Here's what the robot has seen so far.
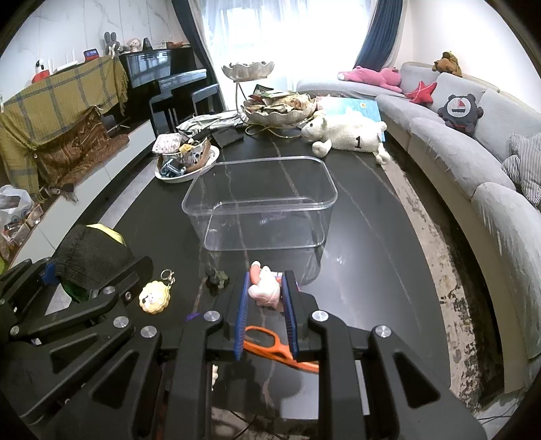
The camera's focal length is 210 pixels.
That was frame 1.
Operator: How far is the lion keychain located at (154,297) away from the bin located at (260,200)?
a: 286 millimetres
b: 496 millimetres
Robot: a
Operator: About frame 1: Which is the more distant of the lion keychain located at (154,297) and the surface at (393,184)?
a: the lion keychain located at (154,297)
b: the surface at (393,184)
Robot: b
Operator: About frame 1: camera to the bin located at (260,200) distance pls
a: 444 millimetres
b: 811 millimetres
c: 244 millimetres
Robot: a
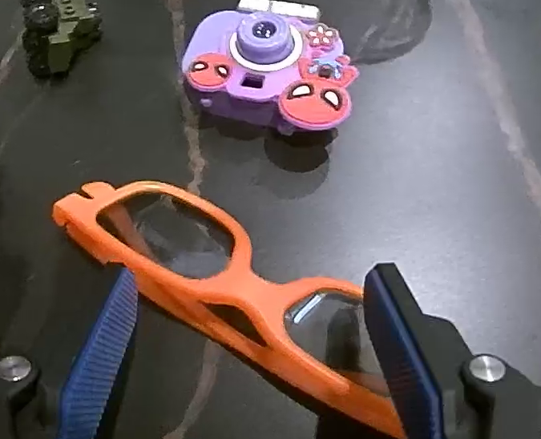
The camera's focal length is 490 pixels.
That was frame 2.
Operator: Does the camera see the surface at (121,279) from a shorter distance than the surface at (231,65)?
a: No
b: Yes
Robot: b
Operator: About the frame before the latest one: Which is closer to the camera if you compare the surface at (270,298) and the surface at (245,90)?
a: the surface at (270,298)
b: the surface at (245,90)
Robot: a
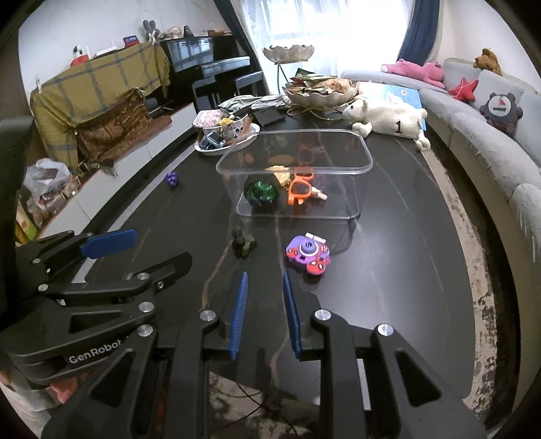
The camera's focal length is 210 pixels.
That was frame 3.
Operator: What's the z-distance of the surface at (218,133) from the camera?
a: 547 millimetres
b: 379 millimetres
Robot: a
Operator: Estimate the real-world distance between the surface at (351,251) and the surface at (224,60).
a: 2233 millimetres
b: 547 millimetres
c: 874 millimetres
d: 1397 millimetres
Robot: a
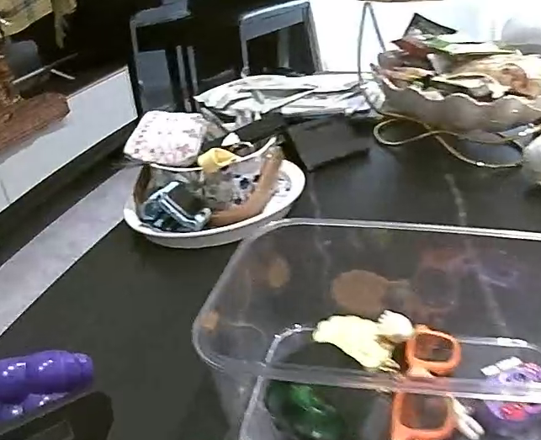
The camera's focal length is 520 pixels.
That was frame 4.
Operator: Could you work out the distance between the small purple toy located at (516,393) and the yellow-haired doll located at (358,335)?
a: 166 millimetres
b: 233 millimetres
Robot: a
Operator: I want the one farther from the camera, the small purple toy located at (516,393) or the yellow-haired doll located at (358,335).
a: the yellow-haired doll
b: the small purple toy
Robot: a
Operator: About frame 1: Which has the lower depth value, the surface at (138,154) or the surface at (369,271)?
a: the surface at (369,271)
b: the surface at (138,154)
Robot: a
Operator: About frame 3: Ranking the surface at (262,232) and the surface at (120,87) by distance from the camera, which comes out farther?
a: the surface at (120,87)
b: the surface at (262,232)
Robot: a
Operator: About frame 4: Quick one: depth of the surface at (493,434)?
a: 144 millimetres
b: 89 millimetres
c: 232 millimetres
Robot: c
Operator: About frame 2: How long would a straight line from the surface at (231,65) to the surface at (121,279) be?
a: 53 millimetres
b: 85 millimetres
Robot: b
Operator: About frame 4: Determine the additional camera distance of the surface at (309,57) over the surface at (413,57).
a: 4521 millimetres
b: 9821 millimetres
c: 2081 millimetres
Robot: c
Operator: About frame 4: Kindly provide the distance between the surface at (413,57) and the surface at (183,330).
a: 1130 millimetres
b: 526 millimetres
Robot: b
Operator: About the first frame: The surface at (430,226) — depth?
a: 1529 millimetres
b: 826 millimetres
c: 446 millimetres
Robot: b
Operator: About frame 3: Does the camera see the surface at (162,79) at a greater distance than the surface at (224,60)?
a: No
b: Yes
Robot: a
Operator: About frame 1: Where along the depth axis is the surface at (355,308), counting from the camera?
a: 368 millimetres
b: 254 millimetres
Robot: b
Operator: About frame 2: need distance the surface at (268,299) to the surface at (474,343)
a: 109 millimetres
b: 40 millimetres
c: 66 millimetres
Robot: c
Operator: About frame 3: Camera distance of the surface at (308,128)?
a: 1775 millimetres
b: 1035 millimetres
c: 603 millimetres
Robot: c
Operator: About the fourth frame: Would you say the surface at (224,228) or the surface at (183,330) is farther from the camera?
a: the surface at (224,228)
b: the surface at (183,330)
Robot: a
